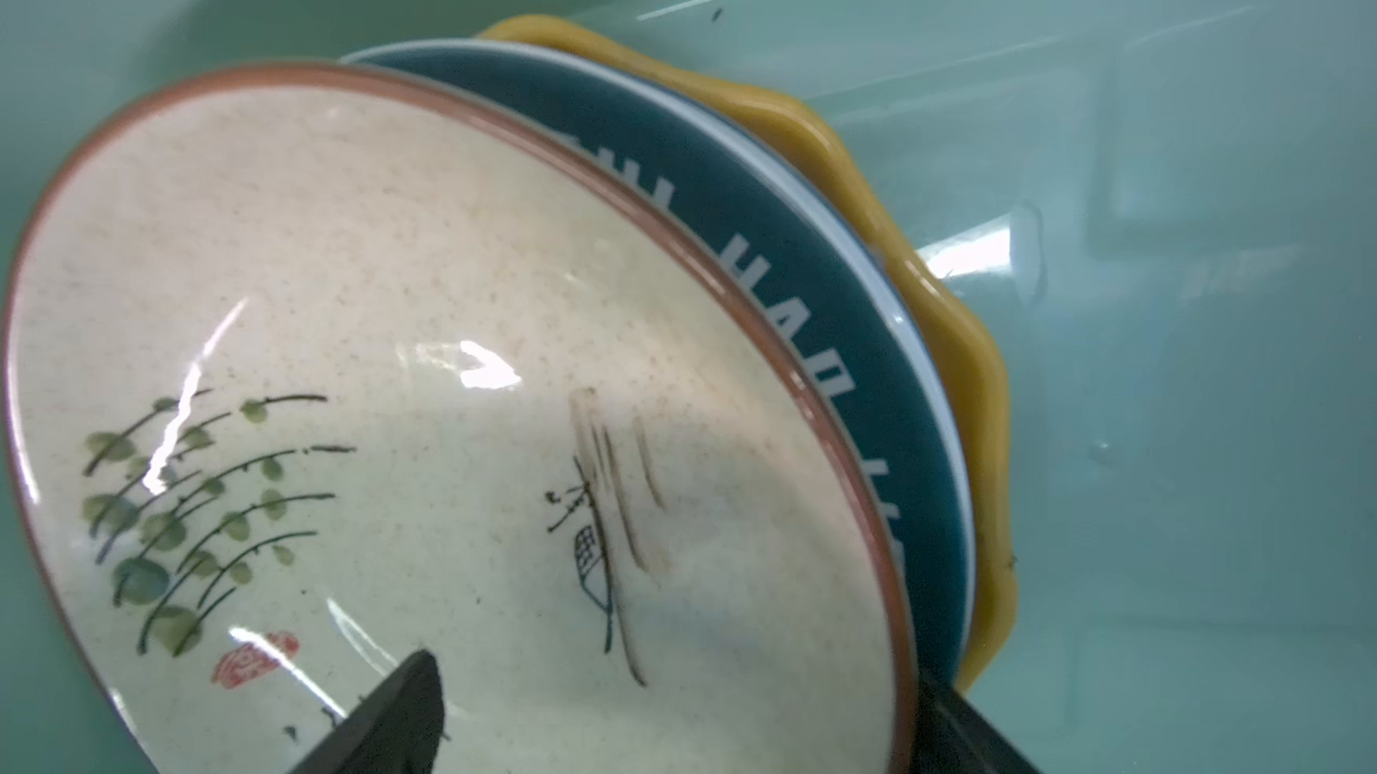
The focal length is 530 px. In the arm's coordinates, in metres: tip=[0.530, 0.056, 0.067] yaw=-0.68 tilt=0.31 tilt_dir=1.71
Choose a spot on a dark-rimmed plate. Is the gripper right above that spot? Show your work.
Dark-rimmed plate: pixel (805, 245)
Going straight down, the gripper lands at: (651, 680)
Offset right in the image ≈ 0.021 m
Offset up in the image ≈ 0.071 m
Image right, in the arm's axes = (cos(yaw), sin(yaw)) = (cos(-0.68), sin(-0.68)) = (0.778, -0.629)
Image up, in the arm's axes = (-sin(yaw), cos(yaw)) = (0.629, 0.778)
Move = offset right × image right + offset up × image up = 0.021 × (0.778, -0.629) + 0.071 × (0.629, 0.778) = (0.061, 0.042) m
New position = tip + move = (0.530, 0.056) + (0.061, 0.042) = (0.591, 0.098) m
Distance to move = √(0.061² + 0.042²) = 0.074 m
Lined up (within 0.02 m)? 0.074 ≥ 0.02, so no
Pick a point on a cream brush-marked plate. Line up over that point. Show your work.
Cream brush-marked plate: pixel (434, 409)
Going straight down, the gripper lands at: (651, 680)
Offset right in the image ≈ -0.041 m
Offset up in the image ≈ 0.044 m
Image right, in the arm's axes = (cos(yaw), sin(yaw)) = (cos(-0.68), sin(-0.68)) = (0.778, -0.629)
Image up, in the arm's axes = (-sin(yaw), cos(yaw)) = (0.629, 0.778)
Move = offset right × image right + offset up × image up = -0.041 × (0.778, -0.629) + 0.044 × (0.629, 0.778) = (-0.004, 0.060) m
New position = tip + move = (0.530, 0.056) + (-0.004, 0.060) = (0.526, 0.116) m
Distance to move = √((-0.004)² + 0.060²) = 0.060 m
Lined up before the move (within 0.02 m)? 0.060 ≥ 0.02, so no
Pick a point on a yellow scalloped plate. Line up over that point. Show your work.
Yellow scalloped plate: pixel (951, 342)
Going straight down, the gripper lands at: (651, 680)
Offset right in the image ≈ 0.046 m
Offset up in the image ≈ 0.056 m
Image right, in the arm's axes = (cos(yaw), sin(yaw)) = (cos(-0.68), sin(-0.68)) = (0.778, -0.629)
Image up, in the arm's axes = (-sin(yaw), cos(yaw)) = (0.629, 0.778)
Move = offset right × image right + offset up × image up = 0.046 × (0.778, -0.629) + 0.056 × (0.629, 0.778) = (0.071, 0.015) m
New position = tip + move = (0.530, 0.056) + (0.071, 0.015) = (0.601, 0.071) m
Distance to move = √(0.071² + 0.015²) = 0.073 m
Lined up before the move (within 0.02 m)? 0.073 ≥ 0.02, so no
